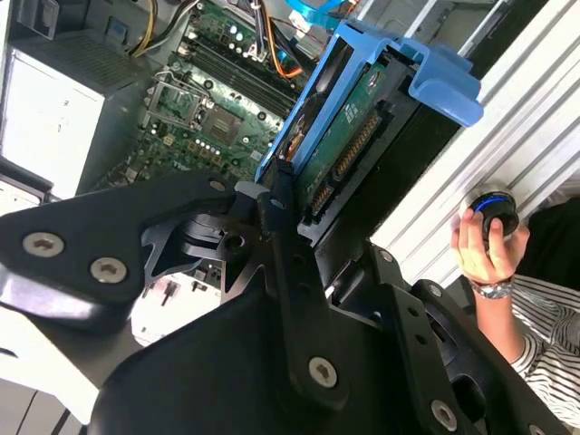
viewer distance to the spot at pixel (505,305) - 594 mm
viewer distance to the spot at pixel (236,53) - 412 mm
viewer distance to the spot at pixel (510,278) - 549 mm
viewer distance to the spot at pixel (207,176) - 110 mm
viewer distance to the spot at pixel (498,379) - 88 mm
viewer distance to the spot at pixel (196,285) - 404 mm
